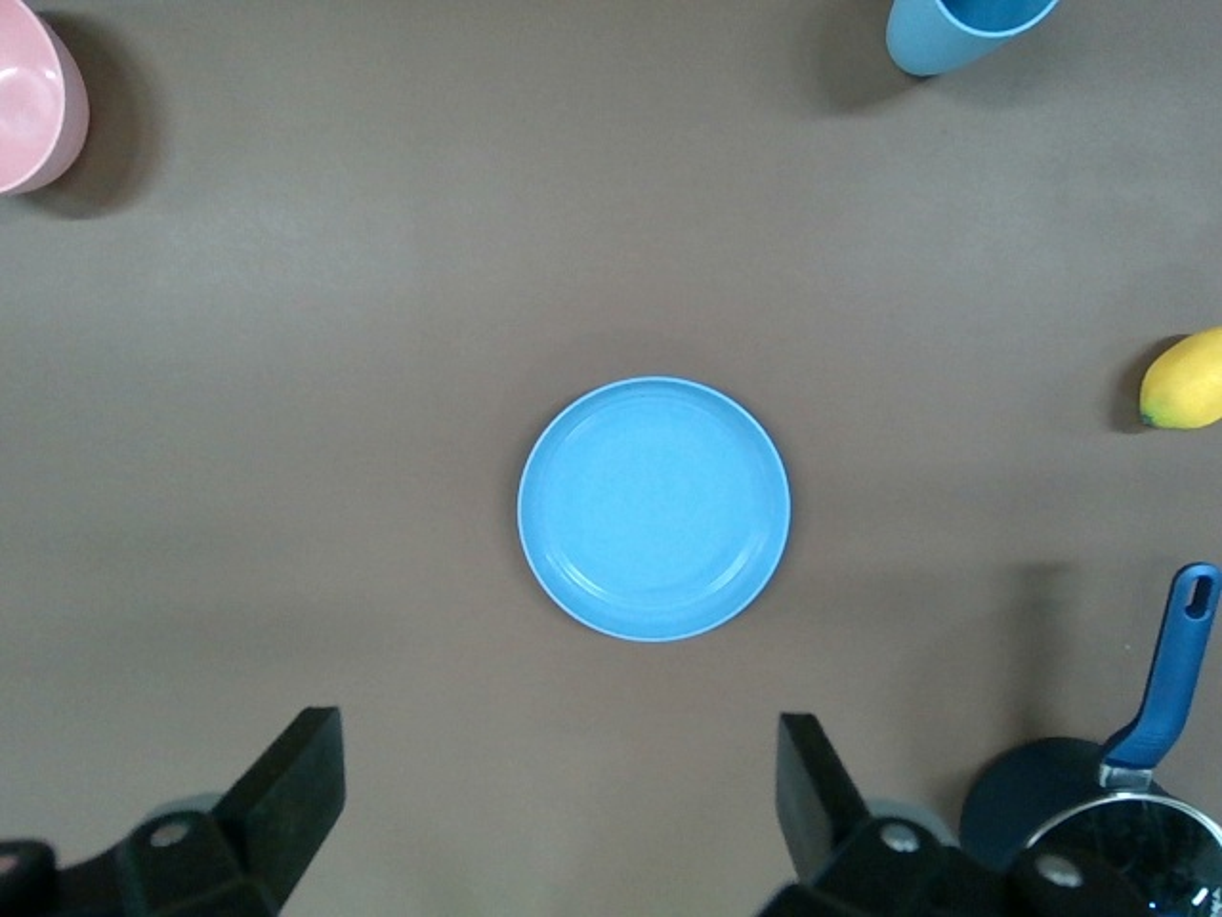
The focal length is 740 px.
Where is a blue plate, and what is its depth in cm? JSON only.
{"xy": [655, 491], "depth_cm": 55.5}
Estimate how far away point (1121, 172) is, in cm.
51.9
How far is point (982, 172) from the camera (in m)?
0.520
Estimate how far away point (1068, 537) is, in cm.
56.3
